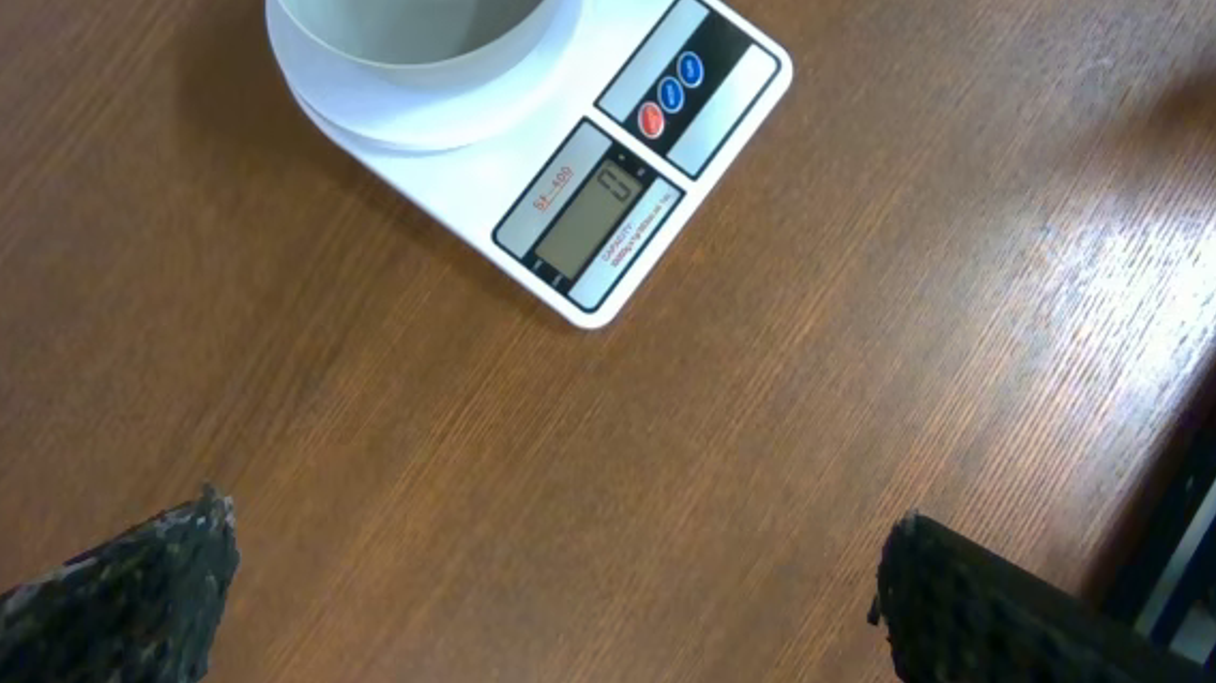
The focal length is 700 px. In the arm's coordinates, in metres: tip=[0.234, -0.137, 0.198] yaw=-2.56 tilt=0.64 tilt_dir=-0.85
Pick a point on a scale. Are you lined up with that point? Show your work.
Scale: pixel (559, 159)
Going straight down, the gripper lands at: (614, 466)
Gap right in the picture: about -0.023 m
Gap up in the picture: about 0.130 m
Picture right, in the arm's axes = (cos(yaw), sin(yaw)) = (cos(-2.56), sin(-2.56)) = (-0.836, -0.549)
Picture up, in the arm's axes = (-sin(yaw), cos(yaw)) = (0.549, -0.836)
Move = gap right * picture right + gap up * picture up = -0.023 * (-0.836, -0.549) + 0.130 * (0.549, -0.836) = (0.091, -0.096) m
New position = tip + move = (0.234, -0.137) + (0.091, -0.096) = (0.325, -0.233) m
Length of the move = sqrt(0.091^2 + (-0.096)^2) = 0.132 m
Lined up (within 0.02 m)? 0.132 >= 0.02, so no
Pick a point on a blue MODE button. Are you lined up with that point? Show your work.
Blue MODE button: pixel (688, 65)
Going straight down, the gripper lands at: (614, 466)
Gap right in the picture: about 0.033 m
Gap up in the picture: about 0.174 m
Picture right, in the arm's axes = (cos(yaw), sin(yaw)) = (cos(-2.56), sin(-2.56)) = (-0.836, -0.549)
Picture up, in the arm's axes = (-sin(yaw), cos(yaw)) = (0.549, -0.836)
Move = gap right * picture right + gap up * picture up = 0.033 * (-0.836, -0.549) + 0.174 * (0.549, -0.836) = (0.068, -0.164) m
New position = tip + move = (0.234, -0.137) + (0.068, -0.164) = (0.302, -0.301) m
Length of the move = sqrt(0.068^2 + (-0.164)^2) = 0.178 m
Lined up (within 0.02 m)? 0.178 >= 0.02, so no
